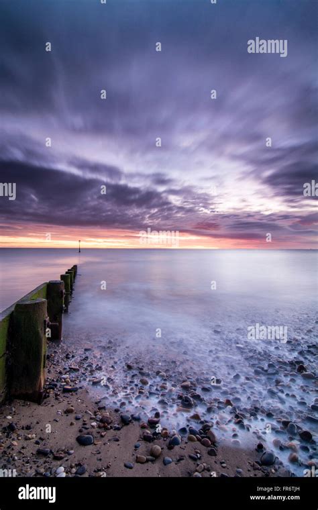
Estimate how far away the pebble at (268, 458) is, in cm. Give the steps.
Endpoints: (260, 459), (275, 459)
Physical size ≈ 21.4 cm
Size in pixels = 275 − 260 = 15 px
Focal length ≈ 240 px
Depth = focal length × physical size / size in pixels = 240 × 21.4 / 15 = 342.4 cm
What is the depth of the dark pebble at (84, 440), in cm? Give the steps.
Endpoints: (76, 440), (93, 440)
Physical size ≈ 25.3 cm
Size in pixels = 93 − 76 = 17 px
Depth = focal length × physical size / size in pixels = 240 × 25.3 / 17 = 357.2 cm
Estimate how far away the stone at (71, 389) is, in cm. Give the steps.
Endpoints: (62, 389), (78, 389)
Physical size ≈ 30.6 cm
Size in pixels = 78 − 62 = 16 px
Depth = focal length × physical size / size in pixels = 240 × 30.6 / 16 = 459.0 cm
